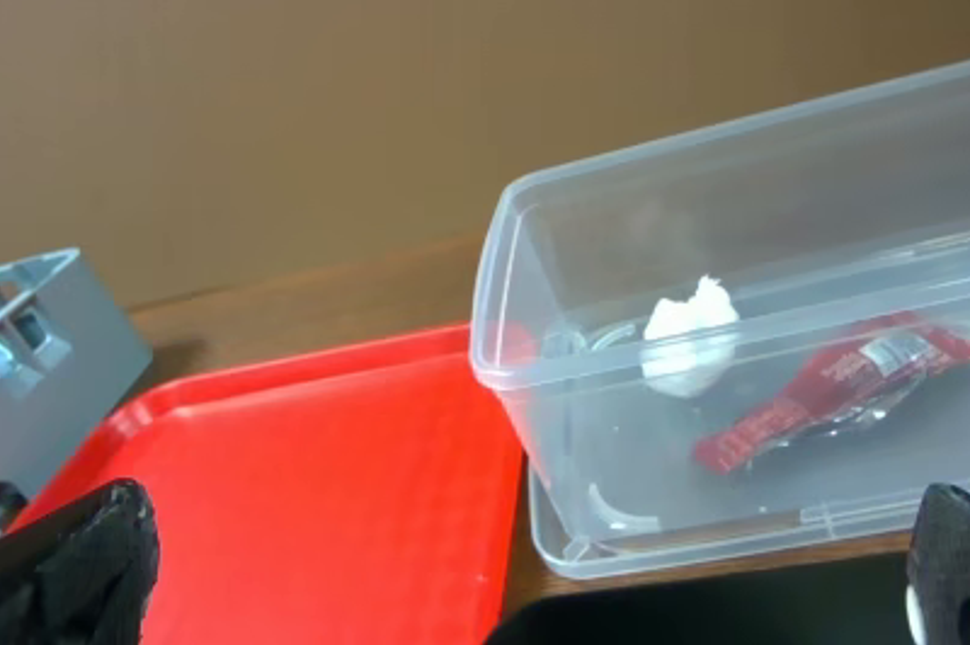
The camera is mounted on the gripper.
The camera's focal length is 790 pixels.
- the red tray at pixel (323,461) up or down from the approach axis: Down.
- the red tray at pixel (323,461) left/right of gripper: Left.
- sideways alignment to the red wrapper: Right by 14 cm.
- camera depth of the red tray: 43 cm.
